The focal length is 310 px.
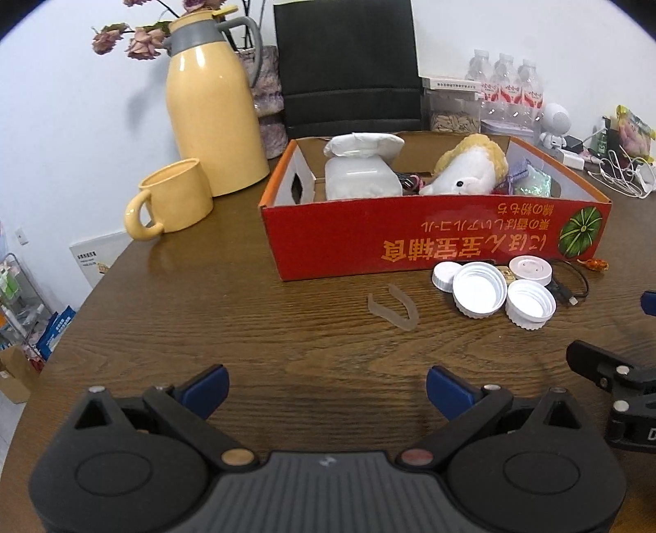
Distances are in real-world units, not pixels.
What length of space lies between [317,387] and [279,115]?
540 millimetres

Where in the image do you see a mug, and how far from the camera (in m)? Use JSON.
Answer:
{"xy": [172, 199], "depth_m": 0.347}

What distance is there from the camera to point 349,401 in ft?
0.567

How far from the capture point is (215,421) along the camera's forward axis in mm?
170

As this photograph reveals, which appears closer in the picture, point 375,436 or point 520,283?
point 375,436

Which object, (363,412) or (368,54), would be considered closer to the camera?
(363,412)

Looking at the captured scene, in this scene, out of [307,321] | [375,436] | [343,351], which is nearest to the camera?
[375,436]

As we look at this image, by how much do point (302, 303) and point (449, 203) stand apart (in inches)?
5.40

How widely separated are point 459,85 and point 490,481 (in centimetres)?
56.0

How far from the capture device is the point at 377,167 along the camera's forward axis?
0.258 metres

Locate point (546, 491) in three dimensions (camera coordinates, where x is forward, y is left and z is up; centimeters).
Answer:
(3.9, -4.3, -3.9)

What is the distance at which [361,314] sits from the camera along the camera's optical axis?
22.3 cm

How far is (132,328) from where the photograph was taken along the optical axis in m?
0.242

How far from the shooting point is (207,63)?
318 mm

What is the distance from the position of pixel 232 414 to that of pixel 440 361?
5.36 inches

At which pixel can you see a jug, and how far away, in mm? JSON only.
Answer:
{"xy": [212, 110], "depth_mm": 359}

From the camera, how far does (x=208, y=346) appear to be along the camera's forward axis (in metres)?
0.217

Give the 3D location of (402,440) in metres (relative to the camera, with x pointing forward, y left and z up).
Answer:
(0.150, -0.040, -0.080)

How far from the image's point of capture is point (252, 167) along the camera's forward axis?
44.5 cm
